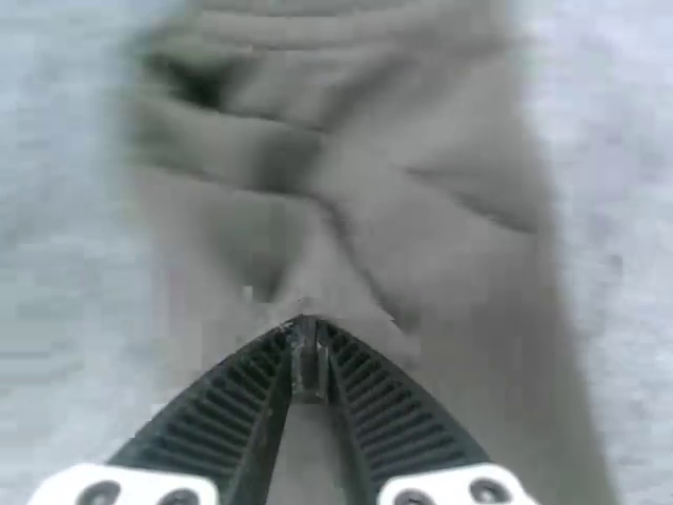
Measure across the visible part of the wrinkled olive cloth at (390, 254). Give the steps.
Real size ≈ 12.1 cm
Edges: (157, 288), (553, 231)
Apparent size = √((553 − 157)² + (288 − 231)²) = 400 px
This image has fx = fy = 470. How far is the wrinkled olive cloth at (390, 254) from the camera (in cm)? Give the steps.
Distance from the camera = focal length × real size ÷ apparent size = 470 × 12.1 ÷ 400 = 14.2 cm
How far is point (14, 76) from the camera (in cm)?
12.6
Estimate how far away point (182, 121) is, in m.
0.13
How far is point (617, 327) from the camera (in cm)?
16.4
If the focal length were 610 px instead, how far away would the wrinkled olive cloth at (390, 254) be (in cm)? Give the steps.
Distance from the camera = focal length × real size ÷ apparent size = 610 × 12.1 ÷ 400 = 18.5 cm
